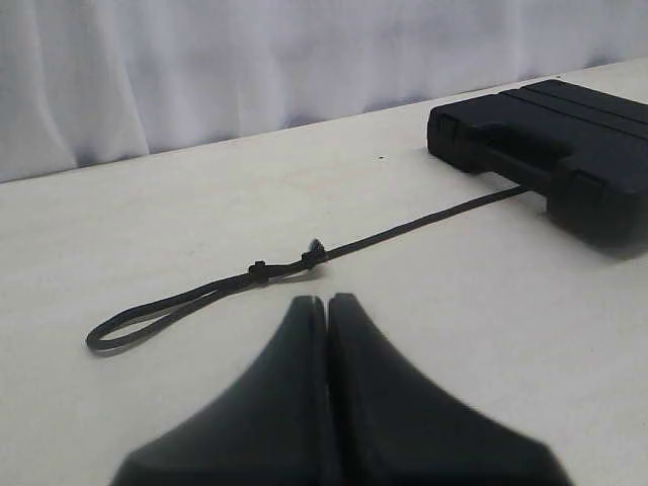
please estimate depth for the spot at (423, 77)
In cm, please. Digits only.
79.1
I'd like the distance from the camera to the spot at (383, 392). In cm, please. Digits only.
7.3
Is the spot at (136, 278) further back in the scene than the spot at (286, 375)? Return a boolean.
true
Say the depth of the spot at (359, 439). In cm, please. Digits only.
5.9
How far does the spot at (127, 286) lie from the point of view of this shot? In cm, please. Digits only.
43.5
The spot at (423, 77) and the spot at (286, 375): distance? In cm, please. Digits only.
77.2
